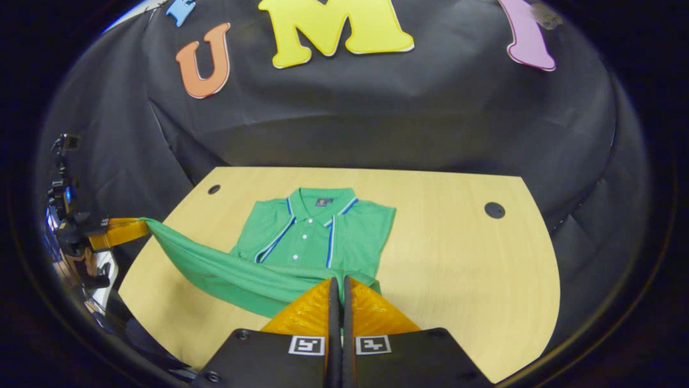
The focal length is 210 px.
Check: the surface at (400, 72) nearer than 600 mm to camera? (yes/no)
yes
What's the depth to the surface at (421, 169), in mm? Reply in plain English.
Estimated at 541 mm.
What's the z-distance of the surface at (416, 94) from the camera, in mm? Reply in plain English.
Somewhere near 386 mm.
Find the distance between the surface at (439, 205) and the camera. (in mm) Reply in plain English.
Approximately 432 mm.
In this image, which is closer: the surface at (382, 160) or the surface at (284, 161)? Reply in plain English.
The surface at (382, 160).
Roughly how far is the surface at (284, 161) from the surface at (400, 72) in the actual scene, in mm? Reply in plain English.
Roughly 461 mm.
